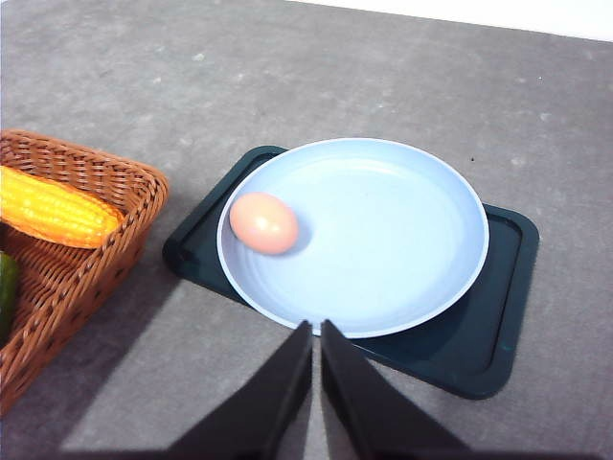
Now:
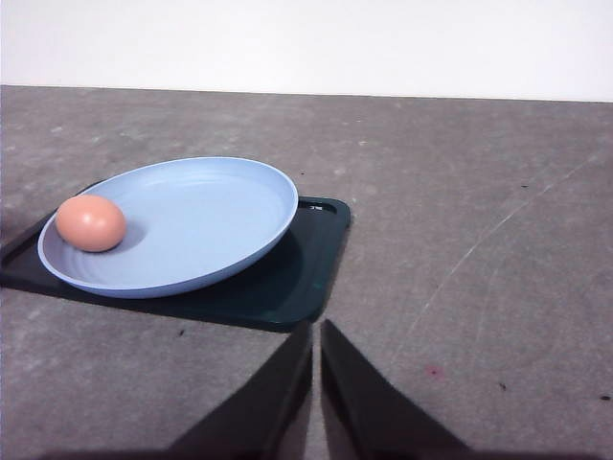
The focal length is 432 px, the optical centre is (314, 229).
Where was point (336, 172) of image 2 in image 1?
[514, 162]
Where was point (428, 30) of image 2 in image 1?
out of view
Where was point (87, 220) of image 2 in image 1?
[262, 225]
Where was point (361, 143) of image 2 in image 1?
[543, 116]
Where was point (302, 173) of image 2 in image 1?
[472, 159]
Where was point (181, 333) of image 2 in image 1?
hidden
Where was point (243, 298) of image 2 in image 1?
[422, 344]
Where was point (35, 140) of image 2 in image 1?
[180, 71]
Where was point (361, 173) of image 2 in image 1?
[546, 169]
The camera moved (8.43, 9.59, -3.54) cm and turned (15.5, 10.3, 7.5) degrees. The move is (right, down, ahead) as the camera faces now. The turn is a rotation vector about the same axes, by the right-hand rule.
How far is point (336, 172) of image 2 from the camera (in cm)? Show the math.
Same point in image 1: (514, 162)
Lens distortion: small
With the camera's turn undone = (514, 162) rotated by (-15.5, -10.3, -7.5) degrees = (422, 261)
Shift in y = 261 - 172 = 89 px
Pixels from centre = 261 - 229 = 32 px
Depth = (focal length × move down - pixels from centre × move ahead) / shift = (432 × 9.59 - 32 × (-3.54)) / 89 = (4142.88 - (-113.28)) / 89 = 4256.16 / 89 = 47.8 cm
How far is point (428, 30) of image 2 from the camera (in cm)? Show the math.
Same point in image 1: out of view, so can't triangulate
Estimated depth ≈ 63.9 cm
